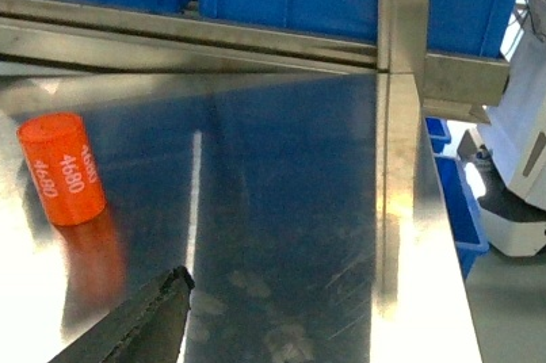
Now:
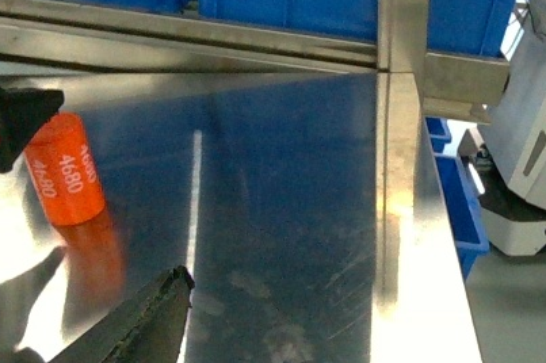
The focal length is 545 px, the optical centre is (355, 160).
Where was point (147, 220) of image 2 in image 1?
[147, 220]
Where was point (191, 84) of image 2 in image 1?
[191, 85]
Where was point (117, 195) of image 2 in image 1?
[117, 195]
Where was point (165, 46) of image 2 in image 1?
[166, 47]
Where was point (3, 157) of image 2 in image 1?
moved
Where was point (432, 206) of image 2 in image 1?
[432, 206]
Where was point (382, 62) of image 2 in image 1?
[382, 63]
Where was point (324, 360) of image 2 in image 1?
[324, 360]
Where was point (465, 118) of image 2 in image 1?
[465, 119]
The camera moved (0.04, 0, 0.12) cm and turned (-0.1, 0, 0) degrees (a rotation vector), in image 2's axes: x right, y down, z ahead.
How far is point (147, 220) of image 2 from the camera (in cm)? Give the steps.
Same point in image 1: (147, 220)
Lens distortion: small
Corrected for the turn = (147, 220) rotated by (0.1, 0, 0) degrees = (147, 219)
Shift in y = 219 - 220 = -1 px, too small to triangulate
Depth ≈ 46.3 cm
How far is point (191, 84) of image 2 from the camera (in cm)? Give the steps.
Same point in image 1: (191, 85)
Lens distortion: small
Corrected for the turn = (191, 85) rotated by (0.1, 0, 0) degrees = (191, 84)
Shift in x = 191 - 191 = 0 px, too small to triangulate
Depth ≈ 71.2 cm
